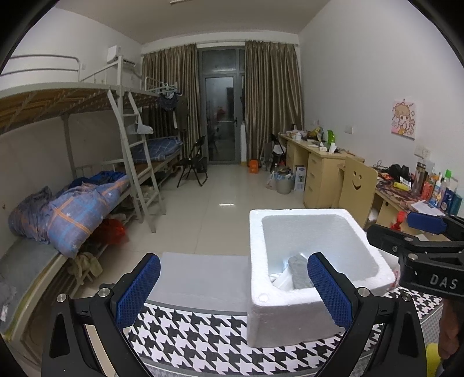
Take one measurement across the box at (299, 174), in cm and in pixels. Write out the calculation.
Physical span ≈ 37.2 cm
Endpoints: (298, 191), (301, 165)
Span in the image = √((301 - 298)² + (191 - 165)²) = 26 px
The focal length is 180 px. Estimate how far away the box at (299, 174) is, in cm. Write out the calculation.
Depth = focal length × physical span / span in the image = 180 × 37.2 / 26 = 257.5 cm
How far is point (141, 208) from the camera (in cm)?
201.2
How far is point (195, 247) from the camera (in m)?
1.524
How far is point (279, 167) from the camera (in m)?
2.635
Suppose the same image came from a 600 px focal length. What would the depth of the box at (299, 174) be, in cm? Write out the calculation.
Depth = focal length × physical span / span in the image = 600 × 37.2 / 26 = 858.5 cm
